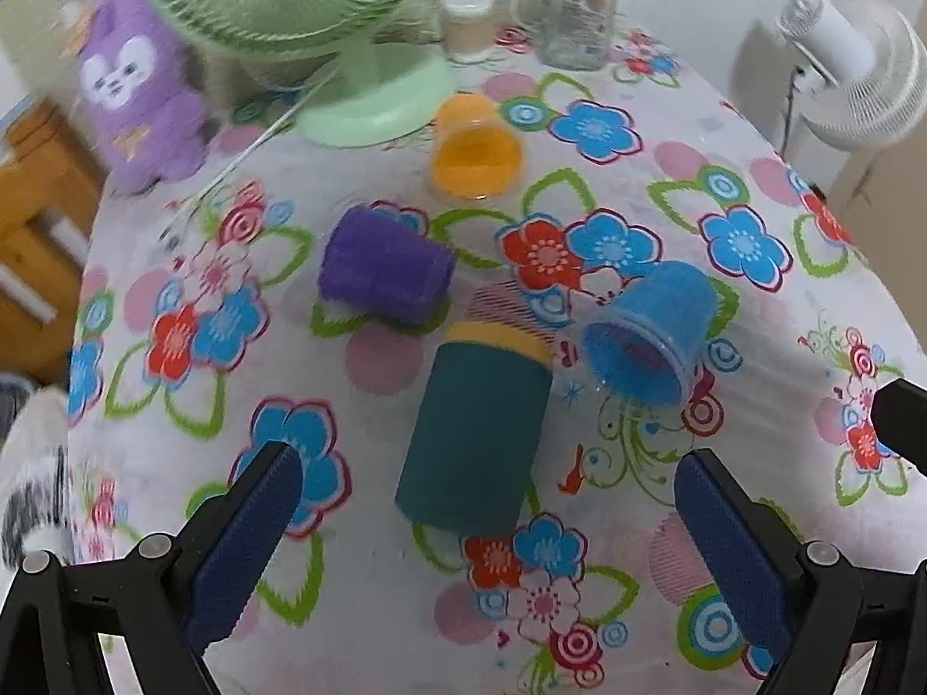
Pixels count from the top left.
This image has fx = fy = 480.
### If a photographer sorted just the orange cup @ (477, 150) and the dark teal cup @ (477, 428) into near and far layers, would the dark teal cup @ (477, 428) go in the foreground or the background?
the foreground

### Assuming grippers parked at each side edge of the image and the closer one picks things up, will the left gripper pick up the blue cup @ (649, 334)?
no

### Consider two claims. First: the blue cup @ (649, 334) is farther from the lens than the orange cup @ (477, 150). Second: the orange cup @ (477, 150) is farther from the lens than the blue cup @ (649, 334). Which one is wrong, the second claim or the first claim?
the first claim

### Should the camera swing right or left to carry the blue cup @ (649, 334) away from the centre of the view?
left

